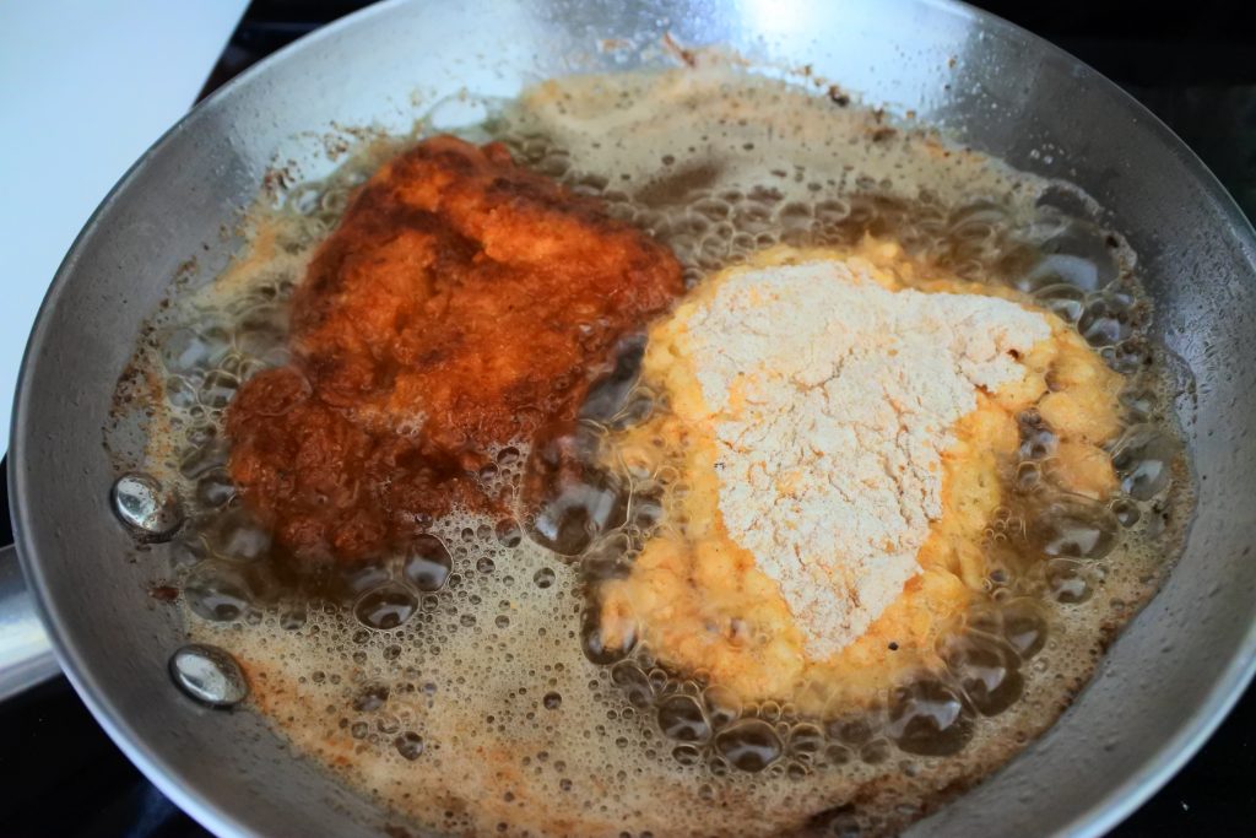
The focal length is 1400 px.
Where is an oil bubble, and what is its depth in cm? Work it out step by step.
Location: (929, 719)
Edges: (889, 706), (972, 734)
Span in the image = sqrt((972 - 889)^2 + (734 - 706)^2) = 88 px
True span ≈ 1.9 cm
Distance from the camera = focal length * true span / span in the image = 1400 * 1.9 / 88 = 30.2 cm
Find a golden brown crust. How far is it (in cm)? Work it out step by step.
Location: (434, 345)
Edges: (261, 518), (593, 201)
Span in the image = sqrt((593 - 261)^2 + (518 - 201)^2) = 459 px
True span ≈ 11.7 cm
Distance from the camera = focal length * true span / span in the image = 1400 * 11.7 / 459 = 35.7 cm
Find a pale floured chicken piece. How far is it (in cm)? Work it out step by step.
Location: (839, 468)
Edges: (650, 648), (1008, 298)
Span in the image = sqrt((1008 - 650)^2 + (648 - 298)^2) = 501 px
True span ≈ 11.9 cm
Distance from the camera = focal length * true span / span in the image = 1400 * 11.9 / 501 = 33.3 cm
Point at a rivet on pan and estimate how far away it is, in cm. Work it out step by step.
Location: (209, 675)
Edges: (172, 655), (247, 695)
Span in the image = sqrt((247 - 172)^2 + (695 - 655)^2) = 85 px
True span ≈ 1.9 cm
Distance from the camera = focal length * true span / span in the image = 1400 * 1.9 / 85 = 31.3 cm
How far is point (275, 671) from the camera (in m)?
0.32
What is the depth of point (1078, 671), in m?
0.31
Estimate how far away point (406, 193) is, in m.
0.38
